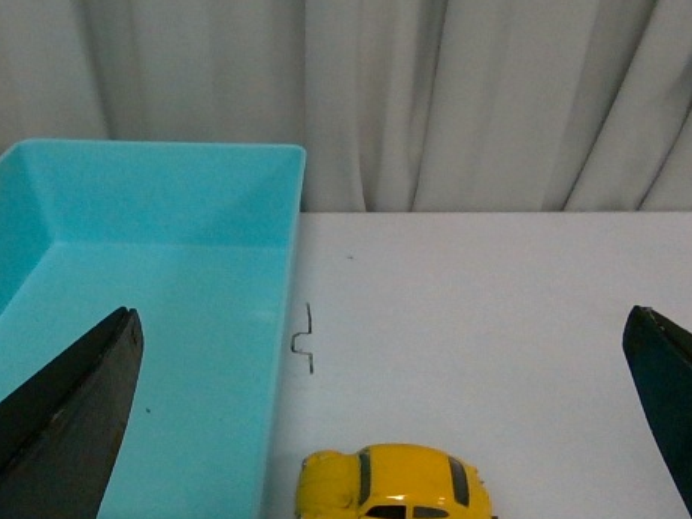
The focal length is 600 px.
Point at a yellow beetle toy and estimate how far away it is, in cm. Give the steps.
Position in the image: (394, 491)
Edges: (297, 491), (486, 491)
Span in pixels = 486 - 297 = 189 px
Actual span ≈ 10.2 cm
Distance from the camera = focal length × actual span / span in pixels = 600 × 10.2 / 189 = 32.4 cm
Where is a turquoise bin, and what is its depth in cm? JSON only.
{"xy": [65, 268], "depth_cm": 51.6}
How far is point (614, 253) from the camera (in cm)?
55.3
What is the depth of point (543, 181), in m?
0.584
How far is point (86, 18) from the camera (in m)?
0.475
